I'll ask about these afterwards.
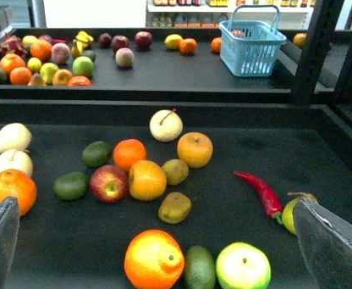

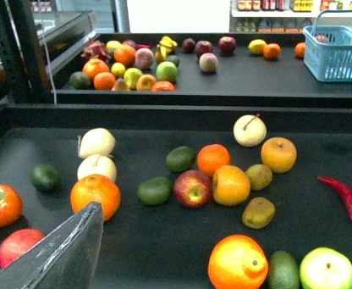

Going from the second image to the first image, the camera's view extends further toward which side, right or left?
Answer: right
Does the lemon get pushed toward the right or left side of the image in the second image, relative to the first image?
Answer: right
